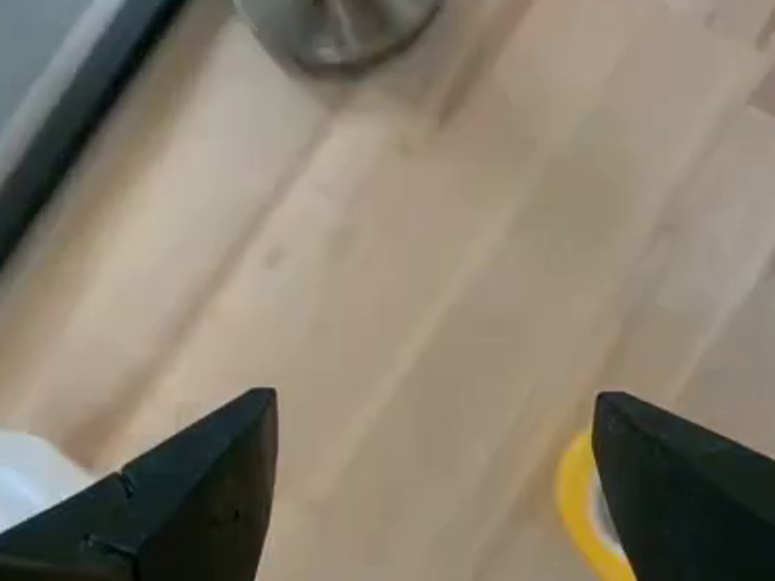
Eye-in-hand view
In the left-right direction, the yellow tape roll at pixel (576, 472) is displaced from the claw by 6.2 centimetres to the right.
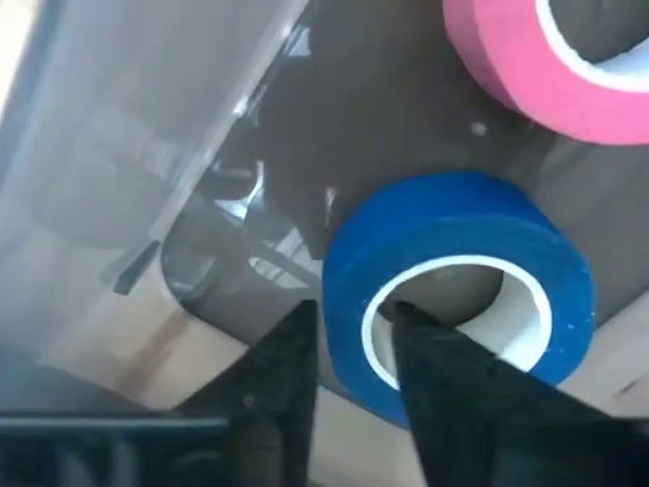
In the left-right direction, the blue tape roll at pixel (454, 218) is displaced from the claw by 2.0 centimetres to the right.
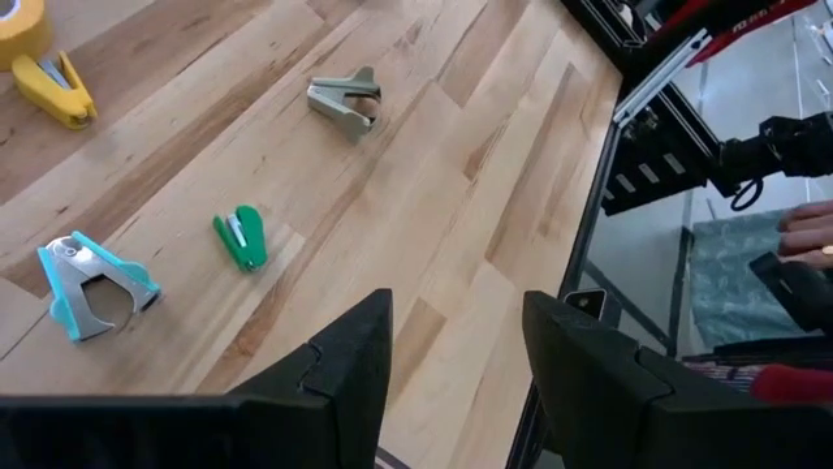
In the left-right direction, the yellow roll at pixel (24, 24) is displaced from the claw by 21.9 centimetres to the left.
